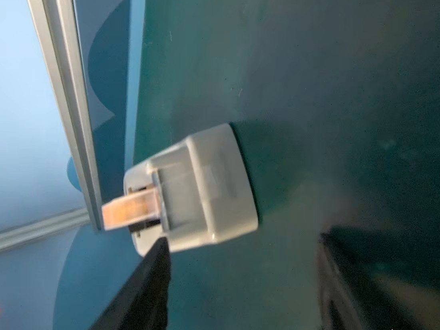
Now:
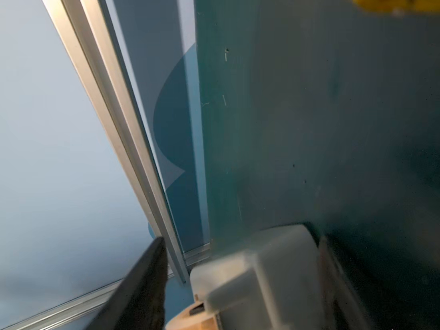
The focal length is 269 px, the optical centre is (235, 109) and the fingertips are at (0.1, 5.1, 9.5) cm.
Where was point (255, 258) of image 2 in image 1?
[189, 137]
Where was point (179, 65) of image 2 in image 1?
[124, 3]
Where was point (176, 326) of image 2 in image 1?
[113, 202]
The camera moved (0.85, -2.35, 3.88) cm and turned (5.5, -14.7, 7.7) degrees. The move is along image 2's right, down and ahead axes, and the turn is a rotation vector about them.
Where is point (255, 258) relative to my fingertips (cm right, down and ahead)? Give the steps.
Same point in image 1: (189, 137)
Lens distortion: small
Corrected for the turn = (189, 137) rotated by (-5.5, 14.7, -7.7) degrees = (264, 164)
Shift in y = 164 - 258 = -94 px
Pixels from centre = 164 - 109 = 55 px
Depth = (focal length × move down - pixels from centre × move ahead) / shift = (269 × (-2.35) - 55 × 3.88) / (-94) = (-632.15 - 213.4) / (-94) = -845.55 / (-94) = 9.0 cm
Right of the camera ≈ 0.7 cm
Down from the camera ≈ 4.6 cm
From the fingertips = (right, down, depth) - fingertips = (0.7, 4.6, 9.0) - (0.1, 5.1, 9.5) = (0.6, -0.5, -0.5) cm
If I closed now, would that point be between the fingertips? yes
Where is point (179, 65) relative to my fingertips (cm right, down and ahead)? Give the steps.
Same point in image 1: (124, 3)
Lens distortion: small, but non-square pixels can throw off triangulation
Estimated depth ≈ 32.6 cm
Right of the camera ≈ -6.7 cm
Down from the camera ≈ -4.9 cm
From the fingertips = (right, down, depth) - fingertips = (-6.7, -4.9, 32.6) - (0.1, 5.1, 9.5) = (-6.8, -10.0, 23.1) cm
If I closed now, would that point be between the fingertips? no
